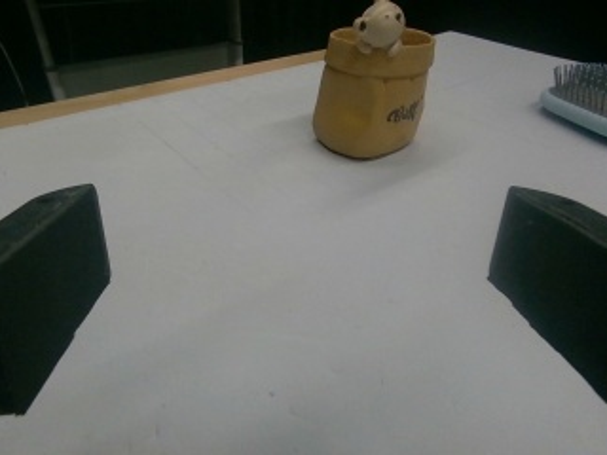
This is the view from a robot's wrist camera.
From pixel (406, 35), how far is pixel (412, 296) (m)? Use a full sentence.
Pixel (412, 296) lies at a distance from pixel (406, 35) of about 0.213 m.
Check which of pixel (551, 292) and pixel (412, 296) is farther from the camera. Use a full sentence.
In terms of distance to the camera, between pixel (551, 292) and pixel (412, 296) the larger belongs to pixel (412, 296).
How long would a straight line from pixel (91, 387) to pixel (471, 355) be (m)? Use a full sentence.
Measured point to point, pixel (91, 387) and pixel (471, 355) are 0.152 m apart.
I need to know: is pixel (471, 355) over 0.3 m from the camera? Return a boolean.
false
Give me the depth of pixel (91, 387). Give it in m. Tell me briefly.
Looking through the camera, pixel (91, 387) is about 0.151 m away.
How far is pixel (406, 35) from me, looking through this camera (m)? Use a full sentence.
From where the picture was taken, pixel (406, 35) is about 0.314 m away.
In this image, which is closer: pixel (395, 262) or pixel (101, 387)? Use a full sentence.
Out of pixel (395, 262) and pixel (101, 387), closest to the camera is pixel (101, 387).
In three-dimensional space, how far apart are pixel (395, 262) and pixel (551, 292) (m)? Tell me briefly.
The distance of pixel (395, 262) from pixel (551, 292) is about 0.141 m.
